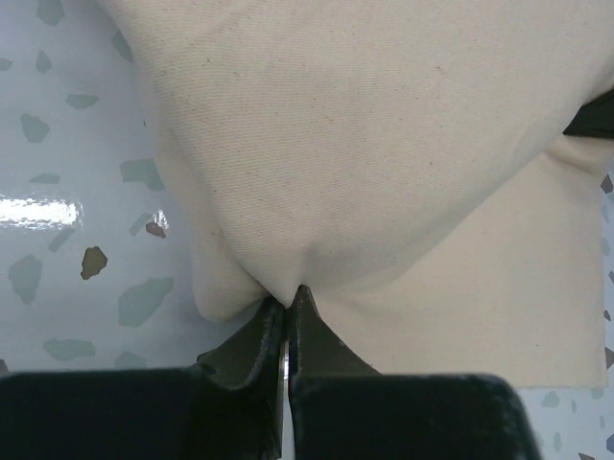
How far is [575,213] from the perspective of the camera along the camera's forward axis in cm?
25.6

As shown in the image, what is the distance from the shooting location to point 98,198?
145 mm

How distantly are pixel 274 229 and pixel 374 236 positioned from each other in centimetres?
4.0

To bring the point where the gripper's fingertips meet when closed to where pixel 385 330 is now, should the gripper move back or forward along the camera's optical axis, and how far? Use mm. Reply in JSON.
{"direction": "forward", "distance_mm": 37}

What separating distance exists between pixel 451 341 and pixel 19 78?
0.227 m

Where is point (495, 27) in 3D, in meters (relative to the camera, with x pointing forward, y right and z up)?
(0.153, 0.075, 0.085)

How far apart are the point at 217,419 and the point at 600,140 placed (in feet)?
0.973

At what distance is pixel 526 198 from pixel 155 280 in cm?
22.1

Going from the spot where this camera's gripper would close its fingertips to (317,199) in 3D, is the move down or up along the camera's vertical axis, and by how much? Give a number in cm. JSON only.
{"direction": "up", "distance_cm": 3.5}

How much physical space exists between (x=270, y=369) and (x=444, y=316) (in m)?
0.150

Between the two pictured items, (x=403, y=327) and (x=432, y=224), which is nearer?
(x=432, y=224)

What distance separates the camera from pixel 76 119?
14.4 cm

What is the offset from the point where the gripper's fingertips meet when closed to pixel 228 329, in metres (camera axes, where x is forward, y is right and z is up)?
(0.011, -0.028, -0.017)

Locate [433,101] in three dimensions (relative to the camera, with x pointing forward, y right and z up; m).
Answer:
(0.142, 0.046, 0.050)

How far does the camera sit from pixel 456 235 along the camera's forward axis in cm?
21.0

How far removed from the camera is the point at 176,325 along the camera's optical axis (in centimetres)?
15.1

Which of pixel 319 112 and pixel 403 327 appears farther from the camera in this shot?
pixel 403 327

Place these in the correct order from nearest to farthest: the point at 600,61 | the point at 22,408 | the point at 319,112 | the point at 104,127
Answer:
the point at 22,408 → the point at 319,112 → the point at 104,127 → the point at 600,61

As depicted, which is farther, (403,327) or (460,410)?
(403,327)

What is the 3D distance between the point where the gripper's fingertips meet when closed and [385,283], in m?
0.058

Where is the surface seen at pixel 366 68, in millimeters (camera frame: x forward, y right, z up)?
(129, 18, 57)

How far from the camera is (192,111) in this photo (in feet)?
0.351

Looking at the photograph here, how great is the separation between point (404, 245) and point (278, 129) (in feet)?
0.246

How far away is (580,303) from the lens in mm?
252

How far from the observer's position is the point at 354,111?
0.128 meters

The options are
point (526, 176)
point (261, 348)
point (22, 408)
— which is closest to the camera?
point (22, 408)

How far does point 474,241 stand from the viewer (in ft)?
0.707
